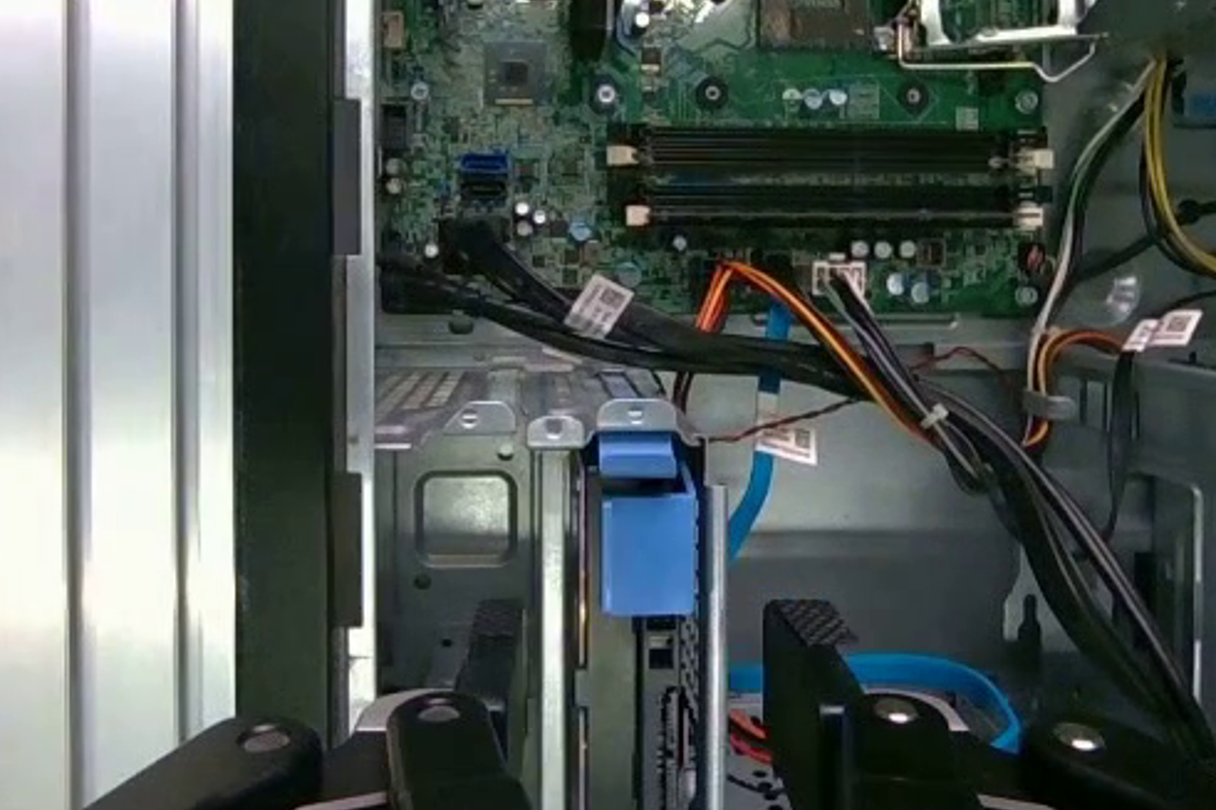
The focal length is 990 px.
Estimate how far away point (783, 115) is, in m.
0.36
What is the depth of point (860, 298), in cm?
32.4
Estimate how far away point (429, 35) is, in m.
0.35
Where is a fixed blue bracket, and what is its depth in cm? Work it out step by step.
Pixel: (650, 489)
Opposite edges: (647, 432), (647, 615)
Span in pixels = 615 − 432 = 183 px
Real span ≈ 4.0 cm
Depth = focal length × real span / span in pixels = 990 × 4.0 / 183 = 21.6 cm
